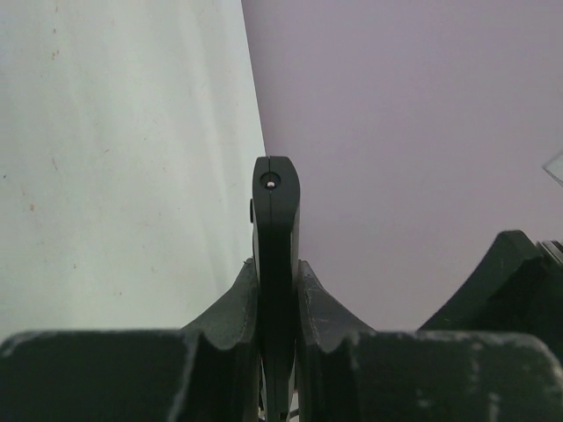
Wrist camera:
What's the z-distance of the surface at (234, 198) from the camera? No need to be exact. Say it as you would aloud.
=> four hundred sixty-six millimetres
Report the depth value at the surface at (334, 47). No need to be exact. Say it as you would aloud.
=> six hundred fifty-seven millimetres
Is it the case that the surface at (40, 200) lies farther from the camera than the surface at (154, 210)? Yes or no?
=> no
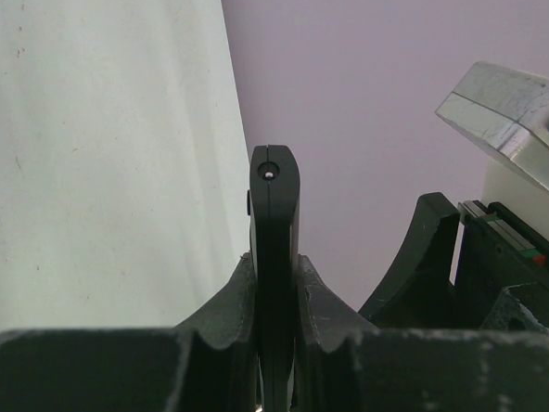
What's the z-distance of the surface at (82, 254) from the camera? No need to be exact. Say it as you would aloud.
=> two hundred forty millimetres
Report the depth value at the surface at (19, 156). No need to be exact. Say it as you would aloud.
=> two hundred six millimetres
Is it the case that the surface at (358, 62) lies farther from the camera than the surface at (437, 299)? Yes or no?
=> yes
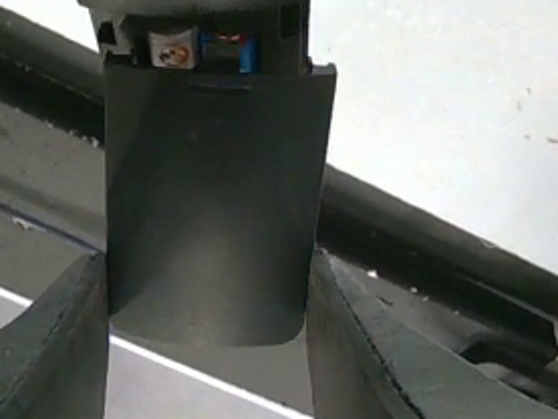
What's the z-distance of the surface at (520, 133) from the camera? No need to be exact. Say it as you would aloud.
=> two hundred ninety-three millimetres
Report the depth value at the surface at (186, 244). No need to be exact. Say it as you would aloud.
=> one hundred thirty-five millimetres
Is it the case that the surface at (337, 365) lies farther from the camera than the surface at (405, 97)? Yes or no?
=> no
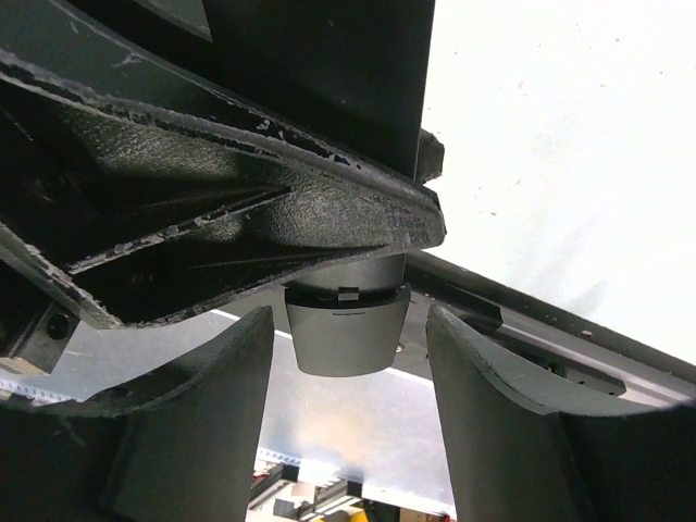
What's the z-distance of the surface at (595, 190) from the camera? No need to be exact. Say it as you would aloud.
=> two hundred seventy-five millimetres
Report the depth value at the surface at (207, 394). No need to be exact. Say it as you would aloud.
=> eighty millimetres
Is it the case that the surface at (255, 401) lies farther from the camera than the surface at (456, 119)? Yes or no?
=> no
